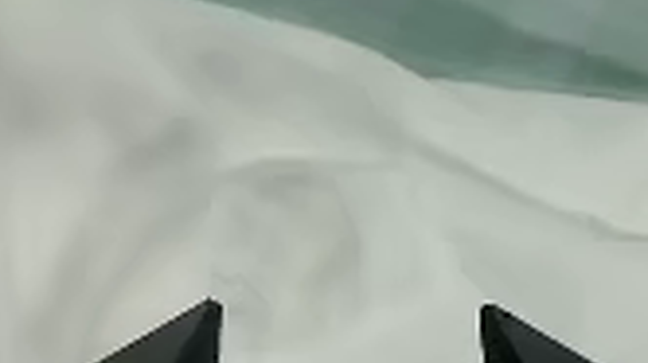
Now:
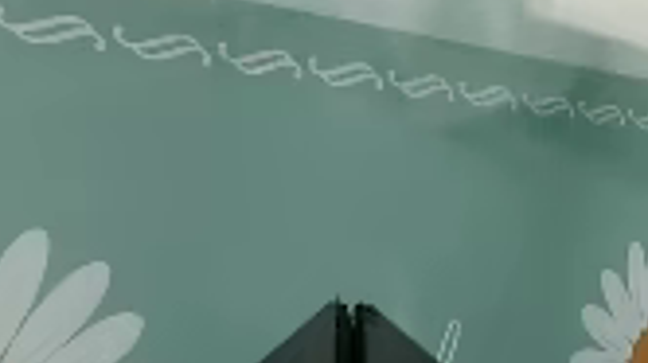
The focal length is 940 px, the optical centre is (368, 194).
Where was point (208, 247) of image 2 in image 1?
out of view
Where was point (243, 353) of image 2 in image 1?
out of view
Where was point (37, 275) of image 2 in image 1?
out of view
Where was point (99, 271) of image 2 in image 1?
out of view
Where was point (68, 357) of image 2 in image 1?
out of view
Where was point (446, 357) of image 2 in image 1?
out of view
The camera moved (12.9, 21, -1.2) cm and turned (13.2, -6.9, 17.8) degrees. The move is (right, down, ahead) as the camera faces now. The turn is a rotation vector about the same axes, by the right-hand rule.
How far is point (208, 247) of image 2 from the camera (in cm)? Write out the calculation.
Same point in image 1: out of view, so can't triangulate
Estimated depth ~ 30.0 cm
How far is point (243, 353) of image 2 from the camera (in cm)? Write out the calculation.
Same point in image 1: out of view, so can't triangulate
Estimated depth ~ 30.9 cm
